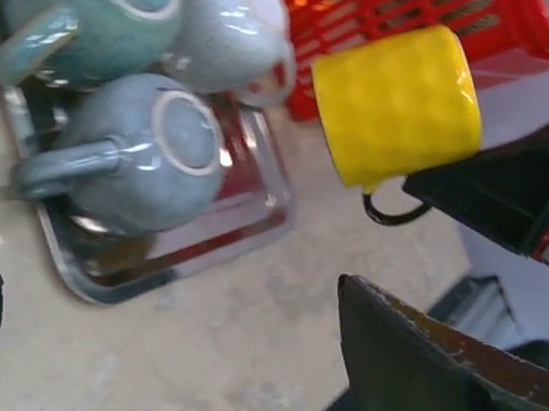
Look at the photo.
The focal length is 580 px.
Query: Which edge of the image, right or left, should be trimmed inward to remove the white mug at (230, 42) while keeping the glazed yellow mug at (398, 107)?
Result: Left.
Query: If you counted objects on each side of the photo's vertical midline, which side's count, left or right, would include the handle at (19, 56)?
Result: Left.
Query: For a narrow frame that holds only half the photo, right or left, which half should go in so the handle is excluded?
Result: Right.
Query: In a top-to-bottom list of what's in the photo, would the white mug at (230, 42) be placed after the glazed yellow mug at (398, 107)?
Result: No.
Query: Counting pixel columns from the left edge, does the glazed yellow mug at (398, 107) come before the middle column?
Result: No.
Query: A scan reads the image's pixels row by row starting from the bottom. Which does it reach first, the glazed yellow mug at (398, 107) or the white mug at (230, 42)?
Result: The glazed yellow mug.
